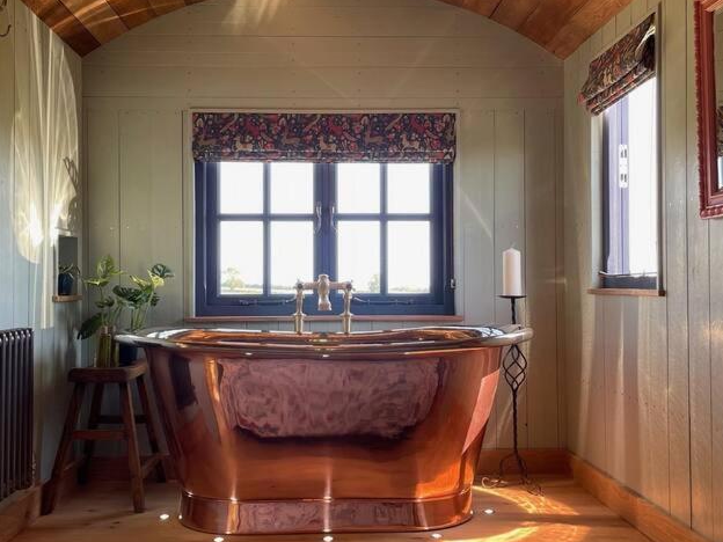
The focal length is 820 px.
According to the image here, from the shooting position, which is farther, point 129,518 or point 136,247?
point 136,247

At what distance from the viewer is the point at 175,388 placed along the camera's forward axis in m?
2.72

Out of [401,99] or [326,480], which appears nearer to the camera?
[326,480]

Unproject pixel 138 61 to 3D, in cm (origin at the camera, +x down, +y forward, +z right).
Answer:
(-96, 377, -103)

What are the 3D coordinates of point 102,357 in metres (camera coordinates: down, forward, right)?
(0.36, 3.34, -1.07)

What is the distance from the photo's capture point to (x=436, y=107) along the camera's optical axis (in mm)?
3832

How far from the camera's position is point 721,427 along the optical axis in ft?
7.63

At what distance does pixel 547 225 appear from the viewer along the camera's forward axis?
12.6 feet

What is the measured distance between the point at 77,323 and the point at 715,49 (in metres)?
2.72

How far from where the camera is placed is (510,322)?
3813 millimetres

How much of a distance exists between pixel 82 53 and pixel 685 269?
8.96ft

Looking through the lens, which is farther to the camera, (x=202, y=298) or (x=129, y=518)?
(x=202, y=298)

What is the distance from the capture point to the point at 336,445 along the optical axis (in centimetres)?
271

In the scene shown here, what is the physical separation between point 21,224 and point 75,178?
28.5 inches

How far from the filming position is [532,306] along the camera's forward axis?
150 inches

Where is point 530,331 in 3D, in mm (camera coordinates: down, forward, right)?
(219, 2959, 605)

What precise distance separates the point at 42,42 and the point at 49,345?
46.9 inches

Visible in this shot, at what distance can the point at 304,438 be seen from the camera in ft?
8.84

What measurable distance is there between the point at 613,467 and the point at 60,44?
9.29 ft

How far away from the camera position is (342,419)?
268 centimetres

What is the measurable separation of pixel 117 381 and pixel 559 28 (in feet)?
7.77
